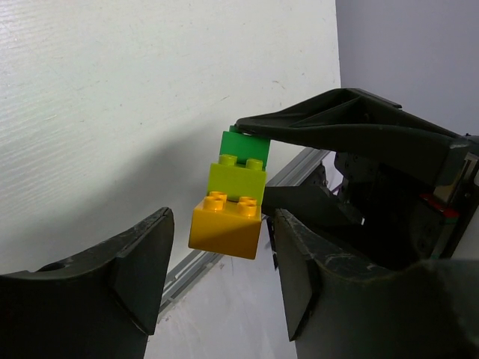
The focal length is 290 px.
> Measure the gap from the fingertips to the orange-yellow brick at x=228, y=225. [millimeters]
17 millimeters
